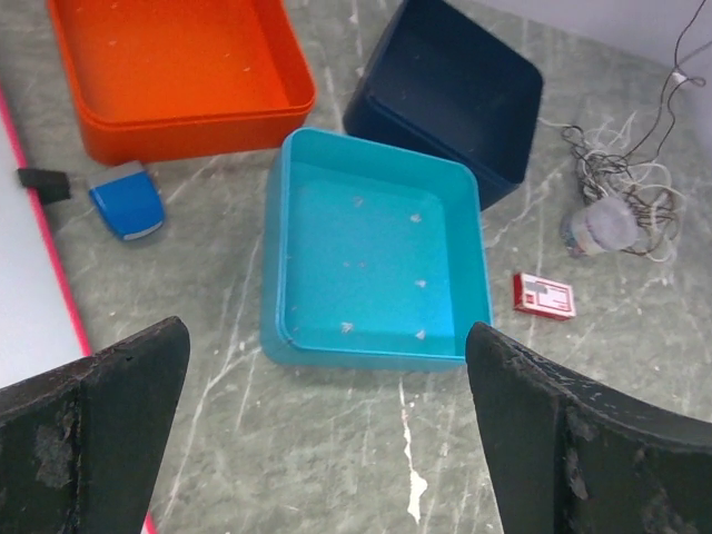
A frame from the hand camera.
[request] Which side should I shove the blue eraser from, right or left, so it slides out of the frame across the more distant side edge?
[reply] Left
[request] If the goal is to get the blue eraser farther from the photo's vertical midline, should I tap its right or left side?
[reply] Right
